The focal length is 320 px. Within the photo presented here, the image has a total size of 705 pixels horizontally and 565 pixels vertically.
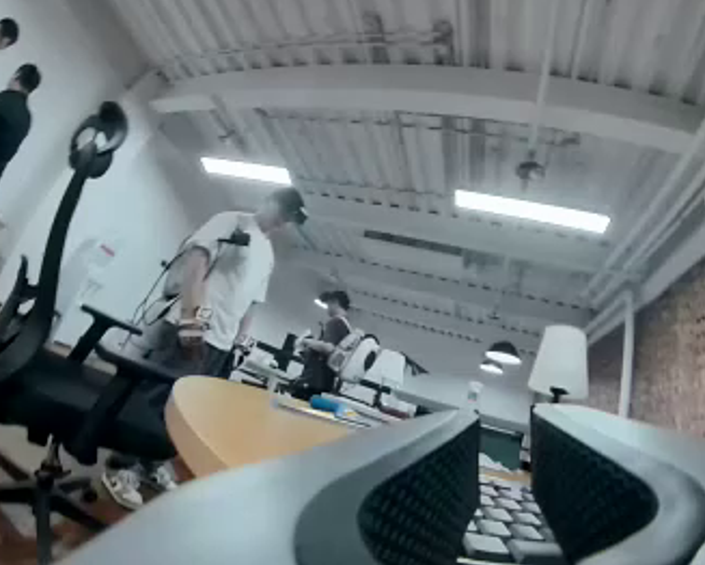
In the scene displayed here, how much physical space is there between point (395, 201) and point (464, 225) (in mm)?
890

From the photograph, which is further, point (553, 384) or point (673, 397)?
point (673, 397)

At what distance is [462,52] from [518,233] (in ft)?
7.24

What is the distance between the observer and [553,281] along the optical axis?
3842mm

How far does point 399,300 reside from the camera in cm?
522.3

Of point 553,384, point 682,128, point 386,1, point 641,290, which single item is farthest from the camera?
point 641,290

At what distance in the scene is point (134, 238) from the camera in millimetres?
3676

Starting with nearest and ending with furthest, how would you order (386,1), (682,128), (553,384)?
(553,384) → (682,128) → (386,1)

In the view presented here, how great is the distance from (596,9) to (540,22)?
362 mm

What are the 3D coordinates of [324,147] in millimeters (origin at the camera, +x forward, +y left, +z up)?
(3475, 344, 1486)

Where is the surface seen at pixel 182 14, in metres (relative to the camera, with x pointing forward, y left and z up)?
(2.433, 1.736, 2.451)

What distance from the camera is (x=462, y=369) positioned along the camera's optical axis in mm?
4835

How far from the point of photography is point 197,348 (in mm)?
1319

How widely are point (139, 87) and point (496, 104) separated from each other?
12.553ft

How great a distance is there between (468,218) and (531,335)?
2.38 metres

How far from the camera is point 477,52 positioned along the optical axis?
1827 mm

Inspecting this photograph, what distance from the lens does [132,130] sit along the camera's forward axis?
3.28m

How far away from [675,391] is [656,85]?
238.2 cm

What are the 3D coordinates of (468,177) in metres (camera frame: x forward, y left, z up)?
(3.000, -1.144, 1.051)

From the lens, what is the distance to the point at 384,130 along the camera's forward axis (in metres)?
2.89

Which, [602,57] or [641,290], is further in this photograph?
[641,290]

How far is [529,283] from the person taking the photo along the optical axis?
4.12m

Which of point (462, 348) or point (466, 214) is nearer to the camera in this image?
point (466, 214)
